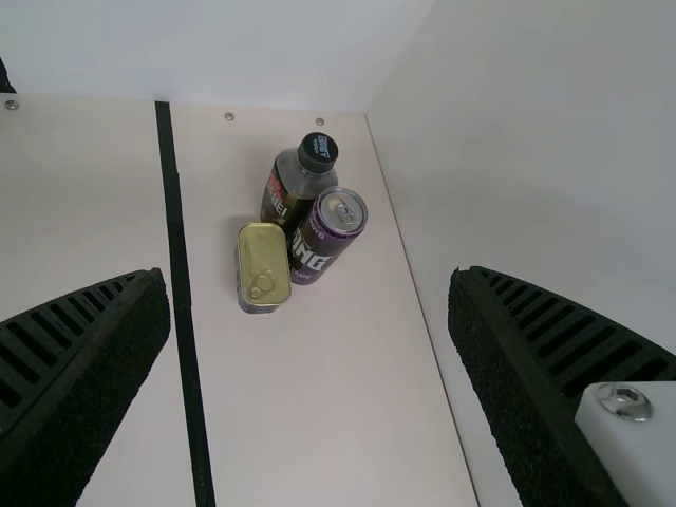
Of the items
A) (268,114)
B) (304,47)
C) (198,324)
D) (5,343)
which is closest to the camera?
(5,343)

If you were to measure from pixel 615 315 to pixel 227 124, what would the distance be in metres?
0.516

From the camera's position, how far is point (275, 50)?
1.747ft

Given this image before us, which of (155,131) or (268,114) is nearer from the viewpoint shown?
(155,131)

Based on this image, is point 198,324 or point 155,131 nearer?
point 198,324

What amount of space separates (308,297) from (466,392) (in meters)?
0.232

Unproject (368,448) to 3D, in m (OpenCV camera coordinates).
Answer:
(0.034, 0.227, 0.480)

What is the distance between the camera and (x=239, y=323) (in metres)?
0.485

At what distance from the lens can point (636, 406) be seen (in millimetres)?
60

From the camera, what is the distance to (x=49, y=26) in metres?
0.435

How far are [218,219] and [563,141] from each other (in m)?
0.393

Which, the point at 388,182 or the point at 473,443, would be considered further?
the point at 388,182

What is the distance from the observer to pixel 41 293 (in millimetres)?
425

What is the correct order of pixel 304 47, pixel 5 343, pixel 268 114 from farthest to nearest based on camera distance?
pixel 268 114, pixel 304 47, pixel 5 343

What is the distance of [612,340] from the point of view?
0.077m

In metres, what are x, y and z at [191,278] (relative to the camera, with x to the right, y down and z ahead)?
(-0.172, 0.030, 0.486)

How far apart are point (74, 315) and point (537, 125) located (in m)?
0.419

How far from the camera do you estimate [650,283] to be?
1.044 ft

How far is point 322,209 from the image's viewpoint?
0.409 m

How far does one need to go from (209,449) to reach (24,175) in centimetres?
36.8

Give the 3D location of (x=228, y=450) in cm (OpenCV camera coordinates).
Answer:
(-11.5, 20.6, 42.9)

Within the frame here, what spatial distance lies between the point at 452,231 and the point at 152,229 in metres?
0.365

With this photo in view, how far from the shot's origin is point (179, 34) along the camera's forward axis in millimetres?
479
